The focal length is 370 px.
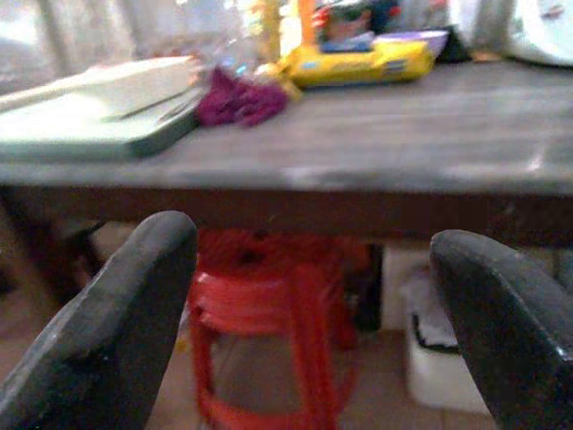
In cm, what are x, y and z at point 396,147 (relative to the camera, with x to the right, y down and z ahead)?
(9.8, -5.9, 33.1)

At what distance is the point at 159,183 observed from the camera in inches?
13.71

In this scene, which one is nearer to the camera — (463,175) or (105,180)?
(463,175)

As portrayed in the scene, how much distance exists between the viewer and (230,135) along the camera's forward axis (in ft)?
1.374

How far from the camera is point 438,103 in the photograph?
1.412ft

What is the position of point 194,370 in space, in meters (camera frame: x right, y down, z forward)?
(-0.197, 0.330, 0.755)

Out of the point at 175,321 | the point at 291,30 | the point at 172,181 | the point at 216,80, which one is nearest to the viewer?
the point at 175,321

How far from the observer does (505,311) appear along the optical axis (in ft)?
0.228

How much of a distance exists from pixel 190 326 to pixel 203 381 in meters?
0.173

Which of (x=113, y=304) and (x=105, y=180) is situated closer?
(x=113, y=304)

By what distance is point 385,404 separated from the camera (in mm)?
840

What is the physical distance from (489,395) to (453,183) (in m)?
0.239

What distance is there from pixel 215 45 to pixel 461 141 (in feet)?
2.302

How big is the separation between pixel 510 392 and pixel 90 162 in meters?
0.407

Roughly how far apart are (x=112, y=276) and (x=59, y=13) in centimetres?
112.7

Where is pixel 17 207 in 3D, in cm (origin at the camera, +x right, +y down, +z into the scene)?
(-32.7, -0.6, 43.4)

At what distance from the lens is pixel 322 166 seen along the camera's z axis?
0.313m

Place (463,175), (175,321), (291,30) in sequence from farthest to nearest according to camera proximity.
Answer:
1. (291,30)
2. (463,175)
3. (175,321)

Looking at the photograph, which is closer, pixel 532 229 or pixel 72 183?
pixel 532 229

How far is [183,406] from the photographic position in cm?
88.0

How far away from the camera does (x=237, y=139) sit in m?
0.403

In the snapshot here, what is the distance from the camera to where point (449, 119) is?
1.236 feet

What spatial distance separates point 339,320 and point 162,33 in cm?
83.5
